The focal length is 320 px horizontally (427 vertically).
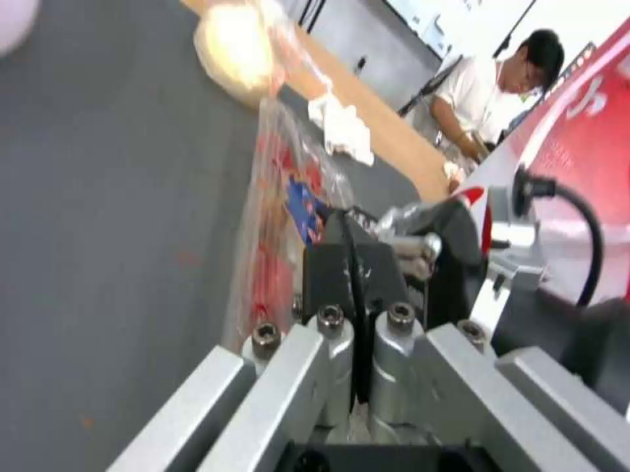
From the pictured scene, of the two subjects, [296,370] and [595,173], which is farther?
[595,173]

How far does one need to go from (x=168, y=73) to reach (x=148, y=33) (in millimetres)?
43

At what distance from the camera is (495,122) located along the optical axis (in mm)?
1769

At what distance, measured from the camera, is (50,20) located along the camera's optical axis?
0.707 feet

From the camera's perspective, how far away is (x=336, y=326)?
92mm

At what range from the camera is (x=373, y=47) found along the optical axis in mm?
2965

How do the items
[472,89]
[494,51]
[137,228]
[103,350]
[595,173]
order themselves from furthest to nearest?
1. [494,51]
2. [472,89]
3. [595,173]
4. [137,228]
5. [103,350]

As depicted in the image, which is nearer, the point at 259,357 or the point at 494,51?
the point at 259,357

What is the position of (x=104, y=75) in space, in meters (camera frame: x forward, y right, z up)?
(0.219, -0.145, 0.085)

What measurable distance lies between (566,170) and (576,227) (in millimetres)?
42

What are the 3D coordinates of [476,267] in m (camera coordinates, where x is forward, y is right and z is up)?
(0.160, 0.082, -0.011)

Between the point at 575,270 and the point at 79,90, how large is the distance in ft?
1.240

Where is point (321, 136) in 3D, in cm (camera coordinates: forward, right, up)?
(38.5, 0.8, 9.3)

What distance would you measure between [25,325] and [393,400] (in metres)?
0.140

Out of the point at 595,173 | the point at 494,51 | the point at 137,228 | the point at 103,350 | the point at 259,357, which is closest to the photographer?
the point at 259,357

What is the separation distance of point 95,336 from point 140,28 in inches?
8.96

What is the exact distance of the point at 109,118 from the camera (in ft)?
0.664

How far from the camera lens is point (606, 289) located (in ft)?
0.795

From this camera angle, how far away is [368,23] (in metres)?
2.845

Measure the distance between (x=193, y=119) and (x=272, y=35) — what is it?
0.098 m

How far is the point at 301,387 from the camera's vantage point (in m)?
0.072

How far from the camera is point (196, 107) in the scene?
267mm
